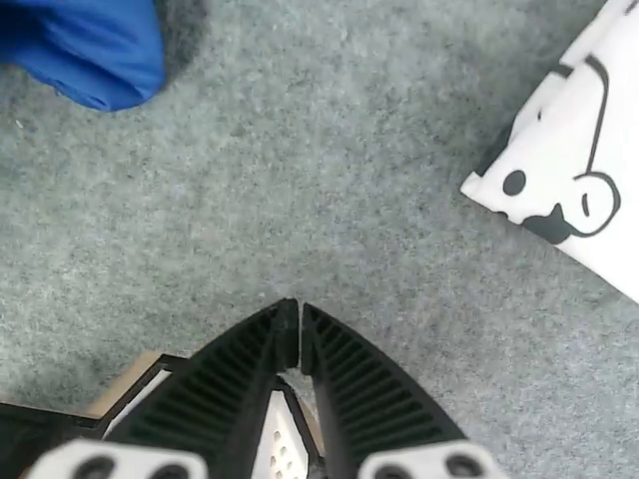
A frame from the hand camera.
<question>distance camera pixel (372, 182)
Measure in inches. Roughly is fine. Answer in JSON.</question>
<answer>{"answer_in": 8}</answer>
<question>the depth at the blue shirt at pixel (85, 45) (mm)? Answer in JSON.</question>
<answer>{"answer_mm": 172}</answer>
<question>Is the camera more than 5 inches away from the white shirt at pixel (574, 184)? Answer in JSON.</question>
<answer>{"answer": true}</answer>
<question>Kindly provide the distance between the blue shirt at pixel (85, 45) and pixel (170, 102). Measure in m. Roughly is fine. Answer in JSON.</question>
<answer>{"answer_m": 0.04}</answer>
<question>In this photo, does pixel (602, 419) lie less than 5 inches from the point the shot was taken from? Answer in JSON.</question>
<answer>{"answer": false}</answer>
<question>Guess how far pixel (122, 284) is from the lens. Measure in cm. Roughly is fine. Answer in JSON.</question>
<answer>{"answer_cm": 22}</answer>
